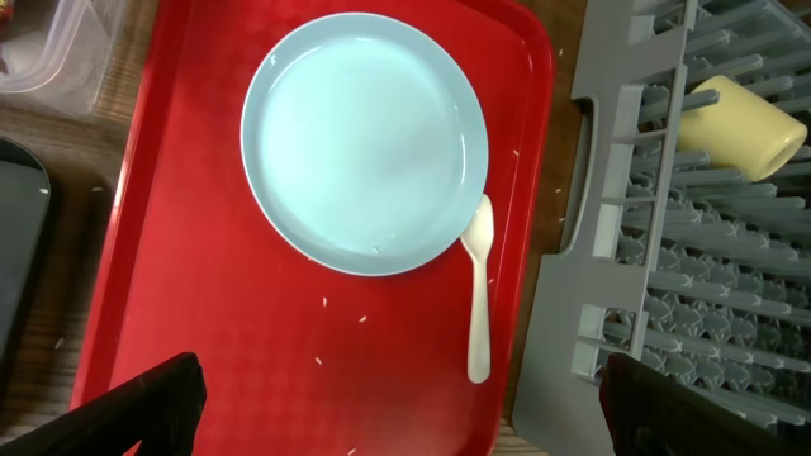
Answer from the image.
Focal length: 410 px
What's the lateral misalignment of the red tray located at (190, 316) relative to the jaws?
138 millimeters to the left
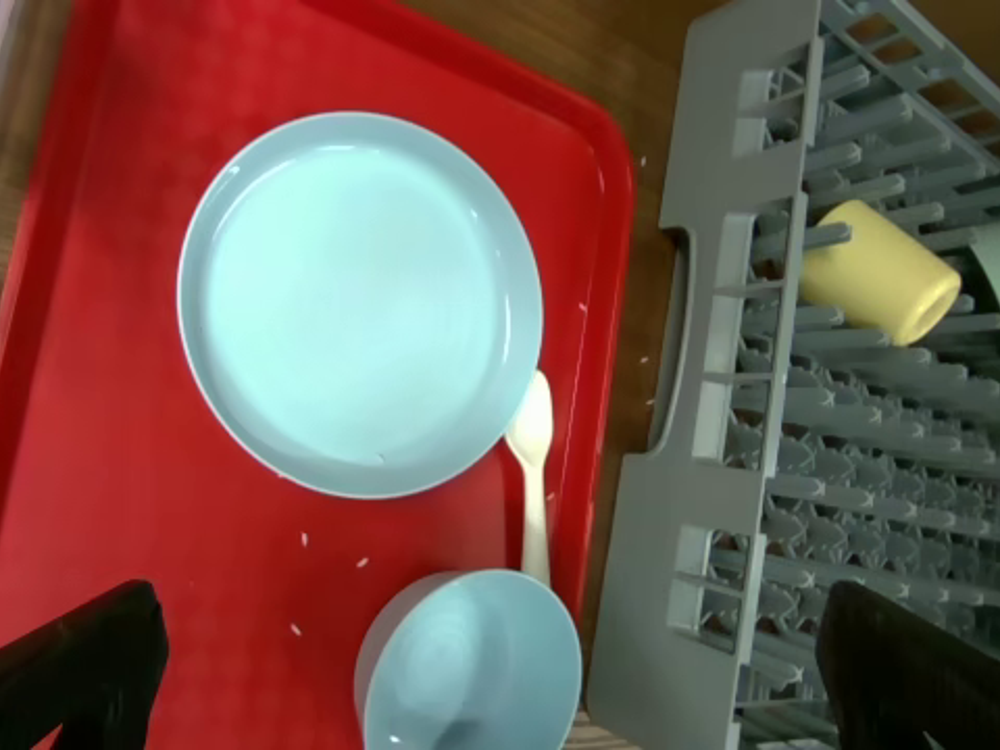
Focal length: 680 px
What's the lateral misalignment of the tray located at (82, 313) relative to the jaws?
173 millimeters to the left
